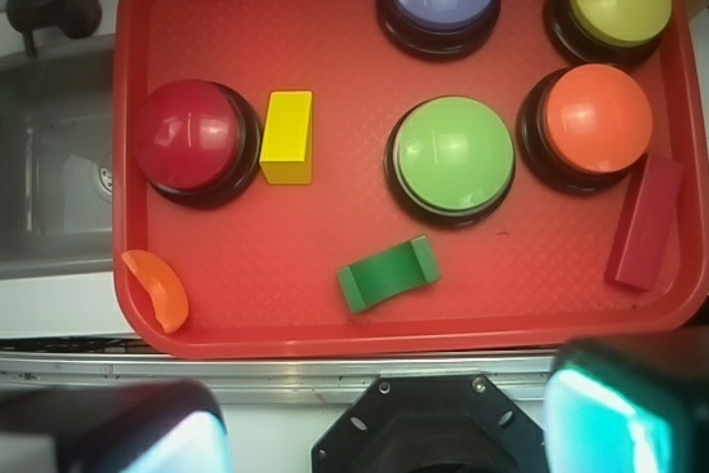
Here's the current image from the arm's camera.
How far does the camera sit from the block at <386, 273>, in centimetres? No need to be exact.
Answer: 28 centimetres
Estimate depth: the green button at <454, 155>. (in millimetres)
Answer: 263 millimetres
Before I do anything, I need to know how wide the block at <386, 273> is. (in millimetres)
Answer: 31 millimetres
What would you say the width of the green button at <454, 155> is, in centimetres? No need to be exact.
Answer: 8 centimetres
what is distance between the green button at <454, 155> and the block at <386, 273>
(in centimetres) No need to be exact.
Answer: 9 centimetres
